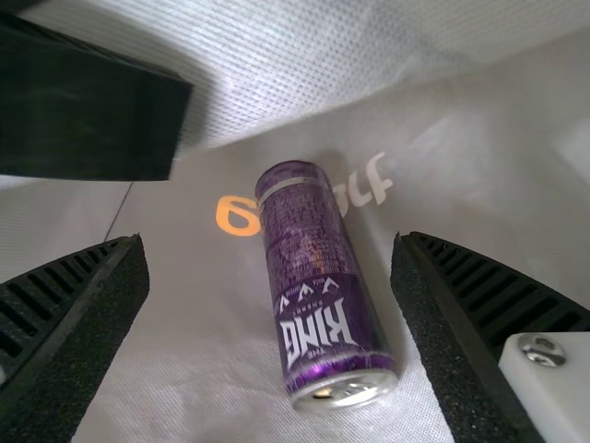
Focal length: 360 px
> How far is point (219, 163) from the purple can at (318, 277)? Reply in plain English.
Roughly 168 millimetres.
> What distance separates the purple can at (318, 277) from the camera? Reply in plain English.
Its depth is about 183 millimetres.
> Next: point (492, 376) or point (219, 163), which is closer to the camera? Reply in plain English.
Should be point (492, 376).
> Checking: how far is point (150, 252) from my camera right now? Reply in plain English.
Maybe 229 millimetres.
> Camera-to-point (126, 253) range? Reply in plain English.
Around 102 millimetres.
